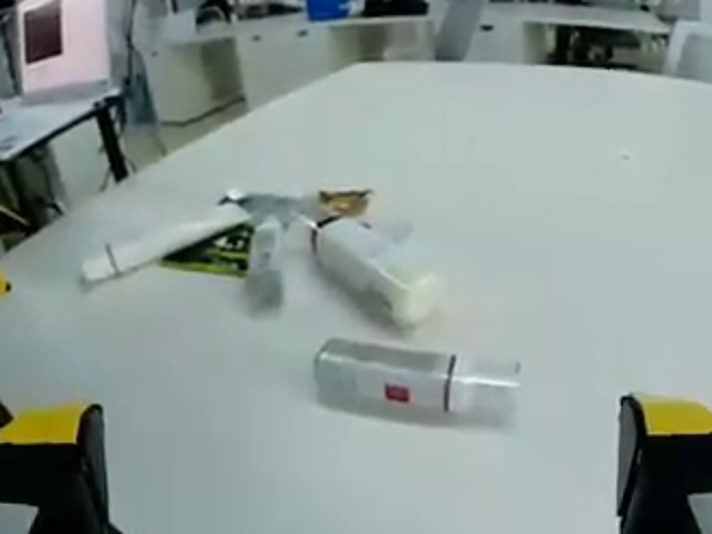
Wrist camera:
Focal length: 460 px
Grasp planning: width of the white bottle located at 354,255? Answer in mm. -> 52 millimeters
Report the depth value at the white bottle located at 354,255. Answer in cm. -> 35.4 centimeters
